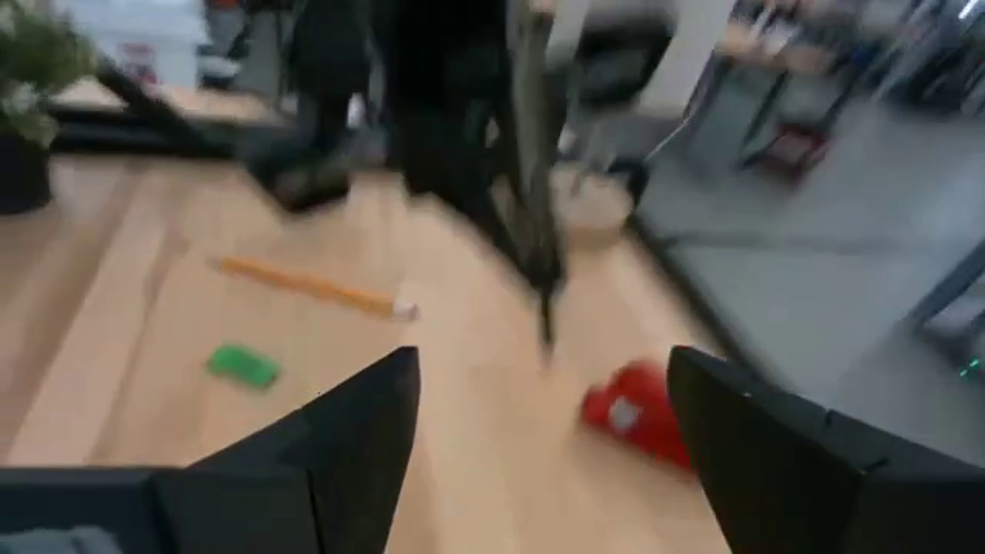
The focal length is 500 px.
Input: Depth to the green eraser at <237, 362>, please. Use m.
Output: Roughly 0.359 m
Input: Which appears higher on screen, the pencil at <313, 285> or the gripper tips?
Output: The pencil at <313, 285>
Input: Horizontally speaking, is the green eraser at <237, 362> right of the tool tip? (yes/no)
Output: No
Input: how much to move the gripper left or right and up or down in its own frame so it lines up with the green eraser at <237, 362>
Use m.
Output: Left: 0.199 m, down: 0.128 m
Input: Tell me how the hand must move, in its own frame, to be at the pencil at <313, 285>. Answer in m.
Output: Left: 0.172 m, down: 0.104 m, forward: 0.311 m
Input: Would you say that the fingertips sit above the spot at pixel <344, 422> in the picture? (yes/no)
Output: Yes
